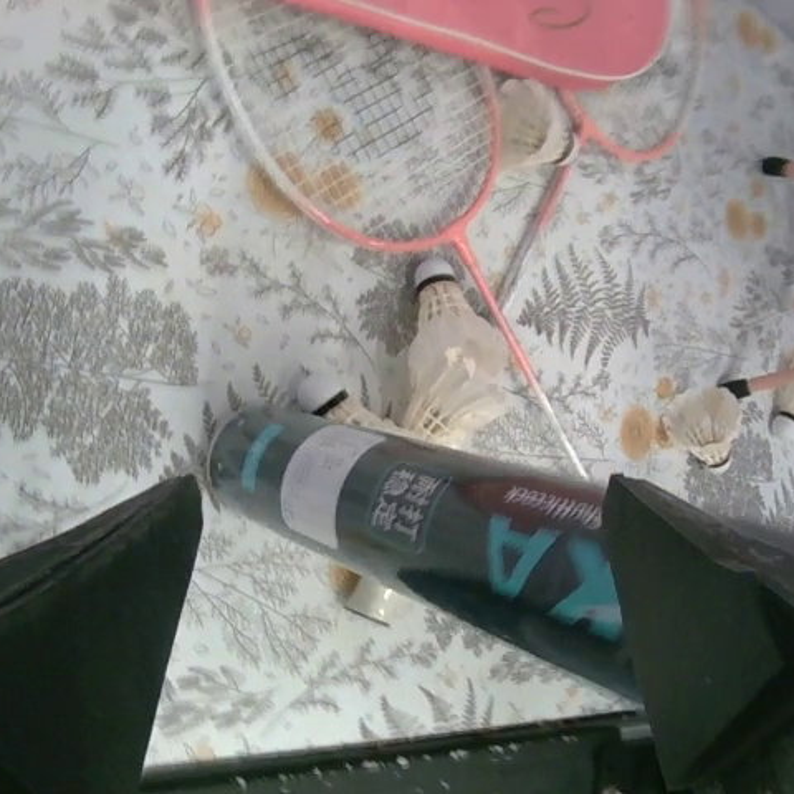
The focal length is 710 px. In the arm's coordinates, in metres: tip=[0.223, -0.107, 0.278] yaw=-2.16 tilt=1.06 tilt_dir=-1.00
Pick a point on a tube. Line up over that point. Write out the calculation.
Tube: pixel (439, 518)
Where the gripper would land: (107, 465)
Gap right in the picture ≈ 0.064 m
Gap up in the picture ≈ -0.015 m
Picture right, in the arm's axes = (cos(yaw), sin(yaw)) = (cos(-2.16), sin(-2.16)) = (-0.556, -0.831)
Picture up, in the arm's axes = (-sin(yaw), cos(yaw)) = (0.831, -0.556)
Move = gap right · picture right + gap up · picture up = 0.064 · (-0.556, -0.831) + (-0.015) · (0.831, -0.556) = (-0.048, -0.045) m
Target = tip + move = (0.223, -0.107) + (-0.048, -0.045) = (0.175, -0.152) m
Length of the move = √((-0.048)² + (-0.045)²) = 0.066 m
Lined up before the move (within 0.02 m)? 0.066 ≥ 0.02, so no
